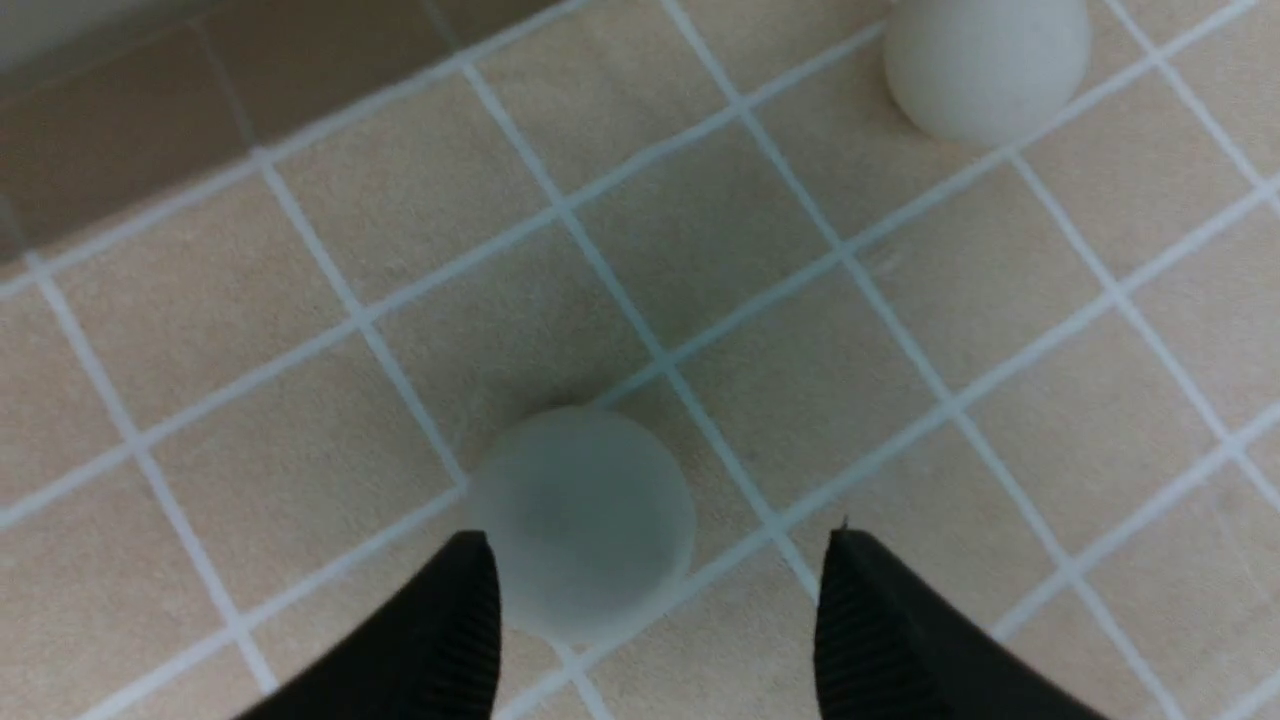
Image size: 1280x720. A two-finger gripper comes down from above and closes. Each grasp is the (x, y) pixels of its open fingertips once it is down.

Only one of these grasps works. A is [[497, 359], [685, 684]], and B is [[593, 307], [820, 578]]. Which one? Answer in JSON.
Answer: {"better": "A", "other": "slips"}

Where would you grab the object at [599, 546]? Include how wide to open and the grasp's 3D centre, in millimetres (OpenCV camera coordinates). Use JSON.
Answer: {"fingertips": [[444, 422], [719, 612]], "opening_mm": 63, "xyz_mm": [-12, 28, 171]}

